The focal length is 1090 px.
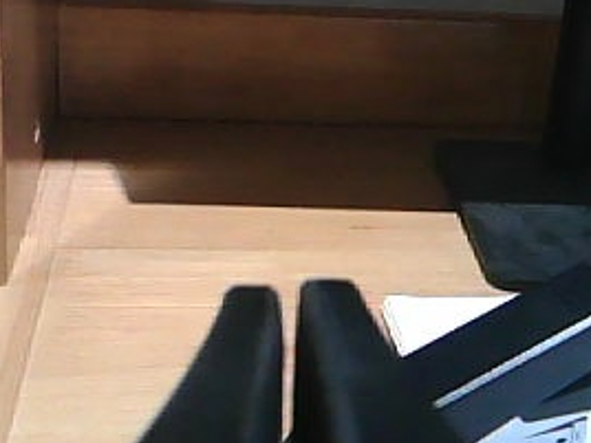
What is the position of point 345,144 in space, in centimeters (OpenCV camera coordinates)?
(3.3, -5.2, 73.3)

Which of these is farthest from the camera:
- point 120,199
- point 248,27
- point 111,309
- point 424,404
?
point 248,27

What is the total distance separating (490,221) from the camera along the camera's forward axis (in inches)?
25.00

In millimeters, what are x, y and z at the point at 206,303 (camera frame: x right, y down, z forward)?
(-46, 41, 559)

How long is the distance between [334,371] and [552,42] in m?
0.679

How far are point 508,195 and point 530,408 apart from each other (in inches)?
10.23

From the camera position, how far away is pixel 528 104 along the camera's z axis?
762 mm

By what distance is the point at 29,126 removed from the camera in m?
0.609

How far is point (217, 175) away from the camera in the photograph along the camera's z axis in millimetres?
682

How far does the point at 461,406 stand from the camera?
405mm

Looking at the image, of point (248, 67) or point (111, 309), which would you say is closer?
point (111, 309)

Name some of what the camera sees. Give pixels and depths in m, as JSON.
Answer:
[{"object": "stapler", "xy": [523, 364], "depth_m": 0.409}]

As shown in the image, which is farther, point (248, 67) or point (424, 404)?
point (248, 67)

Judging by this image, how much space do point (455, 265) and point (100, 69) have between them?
28.2 cm

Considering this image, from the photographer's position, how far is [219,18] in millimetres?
716

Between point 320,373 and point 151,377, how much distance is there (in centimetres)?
41.4

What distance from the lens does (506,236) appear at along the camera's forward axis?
620mm

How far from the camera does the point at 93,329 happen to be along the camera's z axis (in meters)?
0.529
